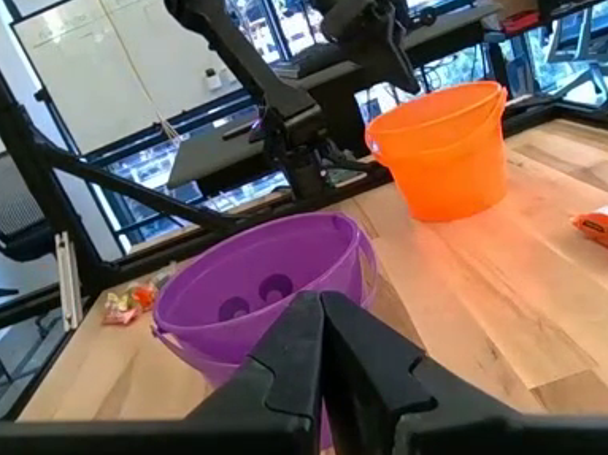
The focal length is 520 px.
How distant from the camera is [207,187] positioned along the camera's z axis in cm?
108.5

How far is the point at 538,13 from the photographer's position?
220.1 centimetres

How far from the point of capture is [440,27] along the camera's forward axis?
3.620ft

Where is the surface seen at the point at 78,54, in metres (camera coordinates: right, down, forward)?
(-1.450, -1.111, 3.243)

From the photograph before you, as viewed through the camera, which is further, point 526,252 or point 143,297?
point 143,297

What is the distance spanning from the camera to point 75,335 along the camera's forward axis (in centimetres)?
66.2

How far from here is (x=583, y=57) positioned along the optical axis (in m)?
3.01

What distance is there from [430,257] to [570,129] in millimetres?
331

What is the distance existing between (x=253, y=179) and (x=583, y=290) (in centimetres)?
78.5

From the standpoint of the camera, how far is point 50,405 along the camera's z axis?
513mm

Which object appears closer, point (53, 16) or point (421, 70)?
point (421, 70)

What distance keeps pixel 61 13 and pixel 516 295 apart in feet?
11.59

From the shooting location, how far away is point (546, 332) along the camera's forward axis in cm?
35.9

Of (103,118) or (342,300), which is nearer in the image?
(342,300)

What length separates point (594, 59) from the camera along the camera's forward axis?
3.01m

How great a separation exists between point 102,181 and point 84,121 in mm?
2957

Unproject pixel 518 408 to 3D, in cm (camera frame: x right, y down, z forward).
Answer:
(12.5, 10.6, 30.8)
